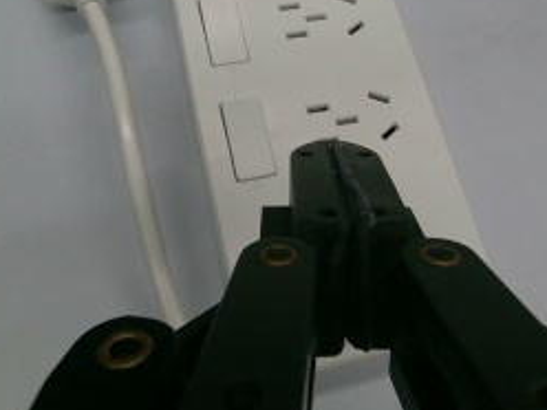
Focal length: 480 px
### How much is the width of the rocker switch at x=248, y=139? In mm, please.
13 millimetres

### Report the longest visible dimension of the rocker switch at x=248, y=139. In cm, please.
2.9 centimetres

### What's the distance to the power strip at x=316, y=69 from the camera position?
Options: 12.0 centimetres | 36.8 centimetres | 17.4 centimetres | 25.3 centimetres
17.4 centimetres

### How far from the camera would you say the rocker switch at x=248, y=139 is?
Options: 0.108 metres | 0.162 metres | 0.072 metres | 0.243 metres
0.162 metres

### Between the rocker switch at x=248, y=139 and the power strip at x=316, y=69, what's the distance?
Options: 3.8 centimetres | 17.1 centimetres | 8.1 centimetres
3.8 centimetres

